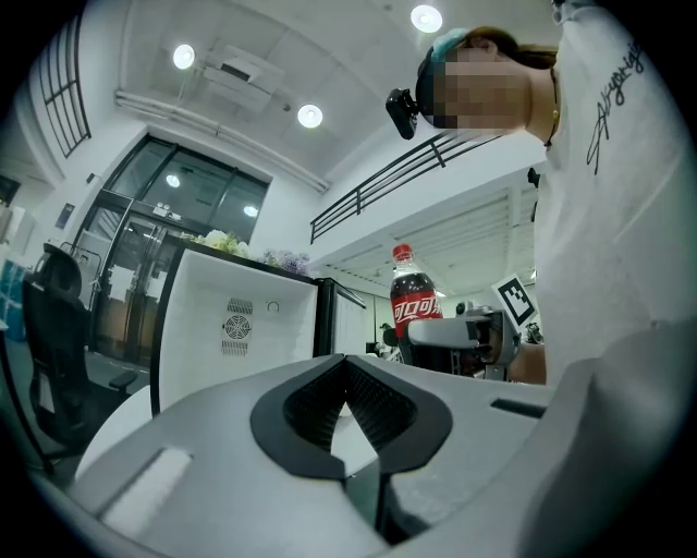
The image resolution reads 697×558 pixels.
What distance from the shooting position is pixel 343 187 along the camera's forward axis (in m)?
3.542

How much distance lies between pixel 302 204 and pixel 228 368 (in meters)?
4.130

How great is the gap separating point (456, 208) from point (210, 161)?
16.565 feet

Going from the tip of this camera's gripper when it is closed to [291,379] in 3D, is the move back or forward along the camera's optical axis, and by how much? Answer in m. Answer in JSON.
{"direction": "back", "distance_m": 0.038}

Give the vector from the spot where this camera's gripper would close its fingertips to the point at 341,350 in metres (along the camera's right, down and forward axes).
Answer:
(-0.025, 0.189, 0.394)

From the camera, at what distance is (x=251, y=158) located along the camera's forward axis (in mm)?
3106

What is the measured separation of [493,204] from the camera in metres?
1.714

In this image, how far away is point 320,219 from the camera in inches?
149.02

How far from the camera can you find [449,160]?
170.6cm

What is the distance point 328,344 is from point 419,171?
2629mm

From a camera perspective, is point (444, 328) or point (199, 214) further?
point (199, 214)

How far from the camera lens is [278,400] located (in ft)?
0.179

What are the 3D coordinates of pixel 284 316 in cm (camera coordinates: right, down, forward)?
(-24.7, 16.4, 62.3)

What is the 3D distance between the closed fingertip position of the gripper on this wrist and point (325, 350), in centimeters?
37.2

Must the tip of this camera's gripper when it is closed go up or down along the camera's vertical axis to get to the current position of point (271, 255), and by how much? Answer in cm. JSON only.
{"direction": "up", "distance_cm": 11.3}

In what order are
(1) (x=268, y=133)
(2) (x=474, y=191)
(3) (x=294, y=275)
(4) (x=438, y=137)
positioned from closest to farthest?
(3) (x=294, y=275), (2) (x=474, y=191), (4) (x=438, y=137), (1) (x=268, y=133)

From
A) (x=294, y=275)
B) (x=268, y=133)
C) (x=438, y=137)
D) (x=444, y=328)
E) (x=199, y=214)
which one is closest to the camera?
(x=444, y=328)

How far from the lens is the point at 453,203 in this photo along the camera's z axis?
5.453 feet

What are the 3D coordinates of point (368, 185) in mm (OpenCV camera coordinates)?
(417, -1704, 2874)

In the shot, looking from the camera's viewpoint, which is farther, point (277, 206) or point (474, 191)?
point (277, 206)

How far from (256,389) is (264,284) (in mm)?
474

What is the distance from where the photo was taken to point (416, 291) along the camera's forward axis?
0.205 meters

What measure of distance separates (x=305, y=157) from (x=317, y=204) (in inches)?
52.26

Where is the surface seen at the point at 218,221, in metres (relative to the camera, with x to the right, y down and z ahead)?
(-2.638, -1.108, 2.790)

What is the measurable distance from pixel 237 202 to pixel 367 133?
336.1 cm

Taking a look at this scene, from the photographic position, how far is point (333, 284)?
1.666ft

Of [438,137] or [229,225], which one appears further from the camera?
[229,225]
